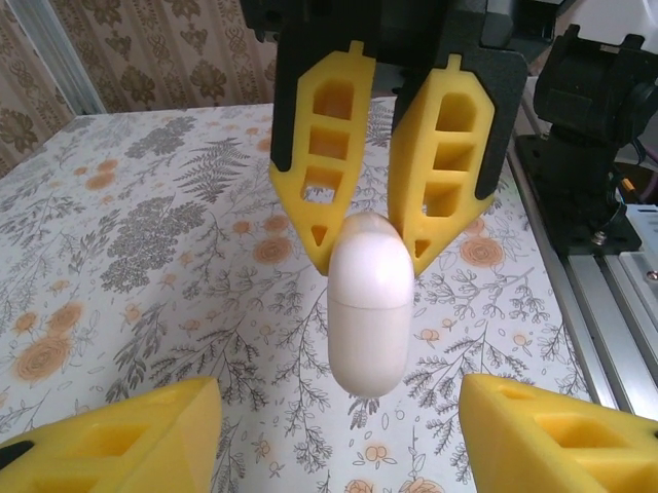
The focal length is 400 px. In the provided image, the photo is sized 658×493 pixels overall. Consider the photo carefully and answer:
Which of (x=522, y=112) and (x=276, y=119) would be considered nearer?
(x=276, y=119)

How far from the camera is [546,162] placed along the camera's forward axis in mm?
408

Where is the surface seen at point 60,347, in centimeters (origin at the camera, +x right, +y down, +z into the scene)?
(-23.9, 8.8, 34.8)

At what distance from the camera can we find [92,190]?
0.53m

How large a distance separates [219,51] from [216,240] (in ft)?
1.37

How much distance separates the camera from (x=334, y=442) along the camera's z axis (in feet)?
0.87

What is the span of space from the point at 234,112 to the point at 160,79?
0.633 ft

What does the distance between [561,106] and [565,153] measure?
0.185ft

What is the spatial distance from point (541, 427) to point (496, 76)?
86 mm

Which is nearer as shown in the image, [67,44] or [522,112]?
[522,112]

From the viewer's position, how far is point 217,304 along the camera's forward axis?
364mm

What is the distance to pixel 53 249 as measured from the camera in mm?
449

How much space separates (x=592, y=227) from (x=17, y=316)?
1.794 ft

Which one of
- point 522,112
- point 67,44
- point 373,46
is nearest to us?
point 373,46

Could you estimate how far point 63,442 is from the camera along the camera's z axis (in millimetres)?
64

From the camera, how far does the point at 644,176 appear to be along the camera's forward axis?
0.42 metres

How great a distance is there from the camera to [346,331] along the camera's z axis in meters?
0.10

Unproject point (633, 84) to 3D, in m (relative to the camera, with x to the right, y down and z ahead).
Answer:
(0.232, -0.125, 0.306)

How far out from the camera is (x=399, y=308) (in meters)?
0.10

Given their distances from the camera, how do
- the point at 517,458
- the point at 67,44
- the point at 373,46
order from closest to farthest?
the point at 517,458 → the point at 373,46 → the point at 67,44

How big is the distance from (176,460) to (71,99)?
87.5 centimetres

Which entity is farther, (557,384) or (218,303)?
(218,303)

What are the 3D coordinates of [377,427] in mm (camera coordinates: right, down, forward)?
(31, 122, 270)
